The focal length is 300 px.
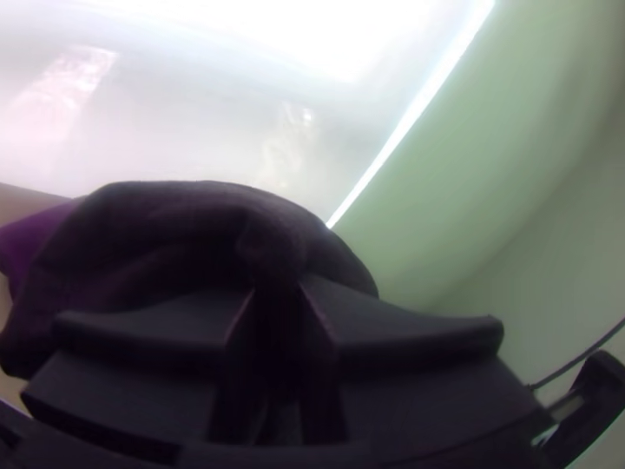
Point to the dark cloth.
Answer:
(159, 226)

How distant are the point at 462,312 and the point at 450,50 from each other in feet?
3.930

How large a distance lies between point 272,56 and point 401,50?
204mm

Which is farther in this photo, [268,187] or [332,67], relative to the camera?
[268,187]

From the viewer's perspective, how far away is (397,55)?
387 millimetres

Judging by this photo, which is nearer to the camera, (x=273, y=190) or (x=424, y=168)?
(x=273, y=190)

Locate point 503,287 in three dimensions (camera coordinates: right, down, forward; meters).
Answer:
(0.841, 0.252, 1.100)

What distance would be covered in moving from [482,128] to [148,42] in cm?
64.9

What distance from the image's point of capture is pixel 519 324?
3.289ft

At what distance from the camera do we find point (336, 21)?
12.84 inches

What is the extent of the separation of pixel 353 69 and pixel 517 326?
3.980ft

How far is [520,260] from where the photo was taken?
1.050 meters

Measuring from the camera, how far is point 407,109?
0.473 m

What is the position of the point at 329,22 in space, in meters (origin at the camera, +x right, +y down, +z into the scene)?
(0.030, -0.280, 0.324)

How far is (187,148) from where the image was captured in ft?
1.347

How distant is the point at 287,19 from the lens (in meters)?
0.308

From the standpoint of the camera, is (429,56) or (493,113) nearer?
(429,56)

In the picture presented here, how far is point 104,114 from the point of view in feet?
1.042
